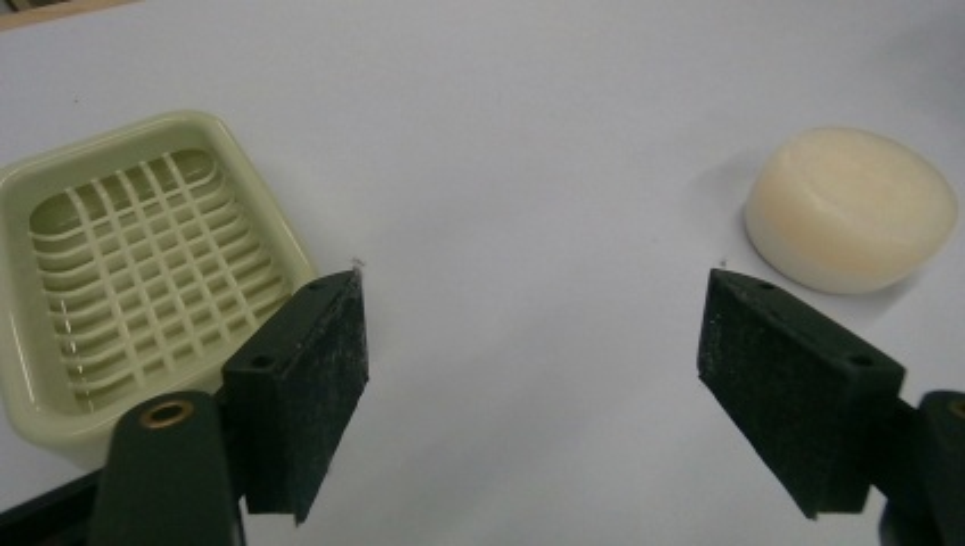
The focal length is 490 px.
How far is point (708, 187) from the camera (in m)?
0.22
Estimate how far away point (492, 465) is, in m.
0.15
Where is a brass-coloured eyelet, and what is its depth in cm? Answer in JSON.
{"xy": [167, 412], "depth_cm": 6.6}
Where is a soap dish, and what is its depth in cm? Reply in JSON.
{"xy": [137, 267], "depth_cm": 16.9}
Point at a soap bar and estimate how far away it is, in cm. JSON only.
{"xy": [852, 224], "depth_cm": 16.9}
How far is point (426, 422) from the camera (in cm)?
15.9
